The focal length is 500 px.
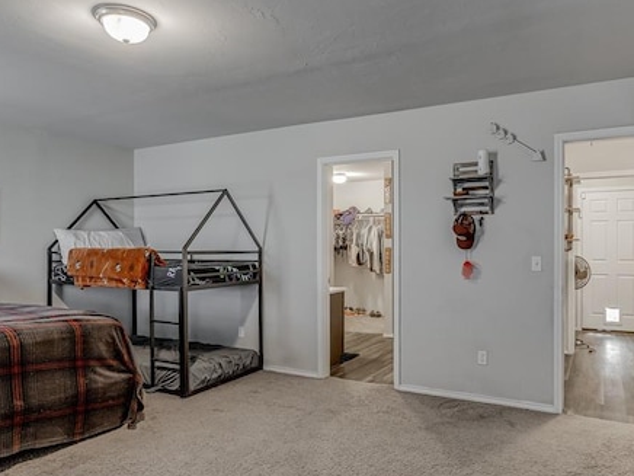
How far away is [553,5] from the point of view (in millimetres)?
2351

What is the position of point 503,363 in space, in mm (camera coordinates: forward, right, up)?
(3793, 1397, -937)

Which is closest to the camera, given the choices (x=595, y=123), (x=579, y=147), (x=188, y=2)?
(x=188, y=2)

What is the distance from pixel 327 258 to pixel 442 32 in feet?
7.91

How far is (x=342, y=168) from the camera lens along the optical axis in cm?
660

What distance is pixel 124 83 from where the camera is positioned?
3.43 m

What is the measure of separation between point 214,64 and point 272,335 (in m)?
2.68

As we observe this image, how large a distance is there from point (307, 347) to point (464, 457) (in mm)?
2061

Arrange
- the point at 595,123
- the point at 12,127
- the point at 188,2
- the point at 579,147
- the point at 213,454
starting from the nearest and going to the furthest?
the point at 188,2, the point at 213,454, the point at 595,123, the point at 12,127, the point at 579,147

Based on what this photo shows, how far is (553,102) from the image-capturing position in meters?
3.63

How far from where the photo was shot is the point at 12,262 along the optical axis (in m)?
4.54

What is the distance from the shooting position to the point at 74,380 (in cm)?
298

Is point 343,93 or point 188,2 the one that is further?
point 343,93

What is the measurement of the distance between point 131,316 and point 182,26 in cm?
386

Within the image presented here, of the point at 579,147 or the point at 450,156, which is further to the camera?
the point at 579,147

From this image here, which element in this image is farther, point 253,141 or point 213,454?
point 253,141

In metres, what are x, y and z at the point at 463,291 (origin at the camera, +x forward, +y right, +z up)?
(3.94, 1.14, -0.42)

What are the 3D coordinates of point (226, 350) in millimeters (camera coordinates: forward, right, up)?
(4828, -877, -1079)

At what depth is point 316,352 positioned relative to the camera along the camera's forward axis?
15.2 feet

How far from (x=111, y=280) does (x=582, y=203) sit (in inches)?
244

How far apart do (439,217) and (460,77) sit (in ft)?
3.70

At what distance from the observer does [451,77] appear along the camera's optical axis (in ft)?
11.0

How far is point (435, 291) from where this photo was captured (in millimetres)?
4047
